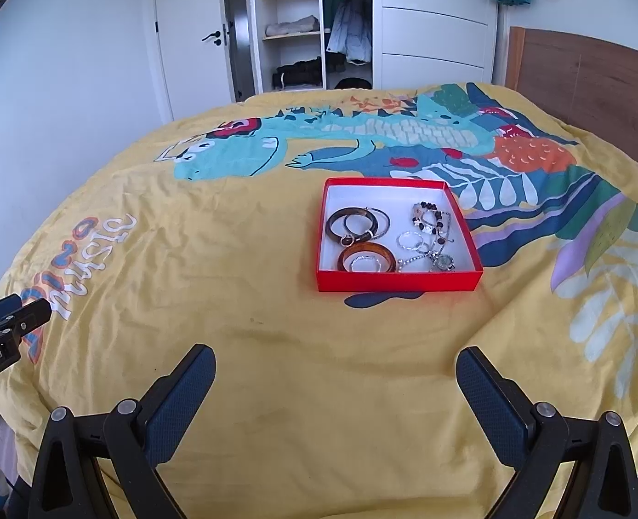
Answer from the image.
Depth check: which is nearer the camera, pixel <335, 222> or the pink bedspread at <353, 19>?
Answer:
There isn't a pink bedspread in this view.
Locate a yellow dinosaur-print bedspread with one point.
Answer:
<283, 366>
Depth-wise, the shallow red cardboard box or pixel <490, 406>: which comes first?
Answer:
For the shallow red cardboard box versus pixel <490, 406>, closer to the camera is pixel <490, 406>.
